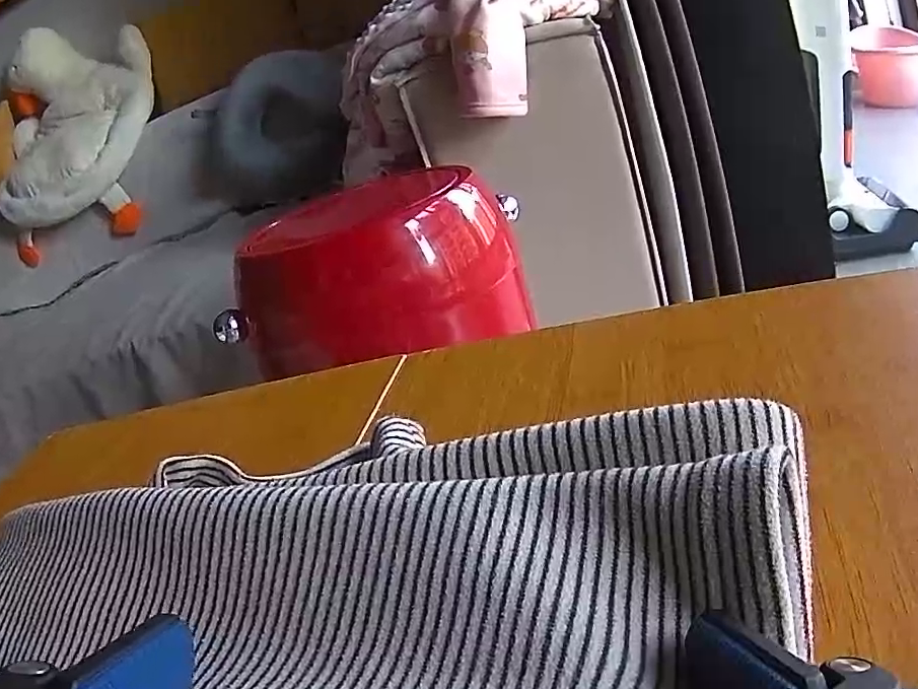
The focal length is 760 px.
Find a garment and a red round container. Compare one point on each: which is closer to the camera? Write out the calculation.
Garment: at (475, 8), depth ≈ 71.8 cm
Red round container: at (390, 265), depth ≈ 58.5 cm
Comparison: 58.5 < 71.8
Answer: red round container
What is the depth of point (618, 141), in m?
0.790
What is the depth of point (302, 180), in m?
1.375
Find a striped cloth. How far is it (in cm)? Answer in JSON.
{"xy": [435, 635], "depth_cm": 17.0}
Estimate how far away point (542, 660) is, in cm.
15.5
